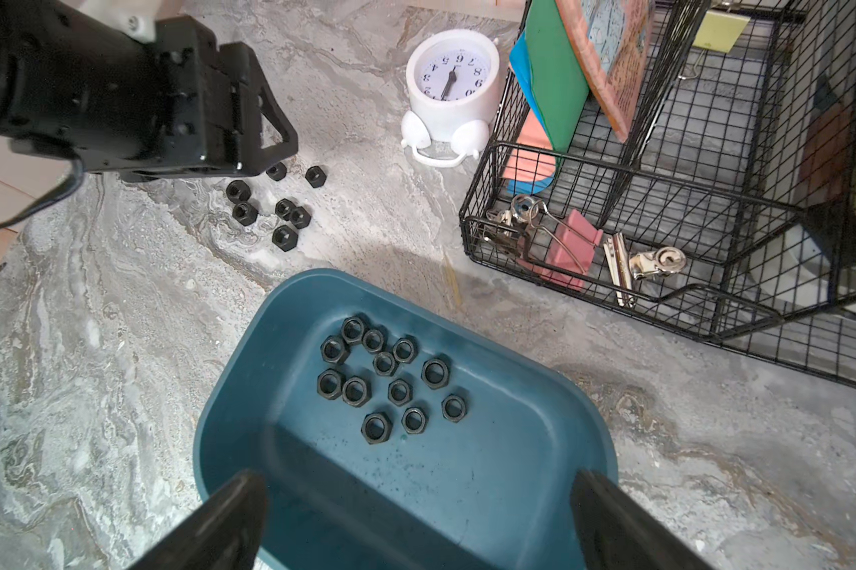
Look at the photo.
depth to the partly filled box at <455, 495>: 24cm
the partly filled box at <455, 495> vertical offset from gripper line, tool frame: 14cm down
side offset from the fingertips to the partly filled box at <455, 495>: 2cm right
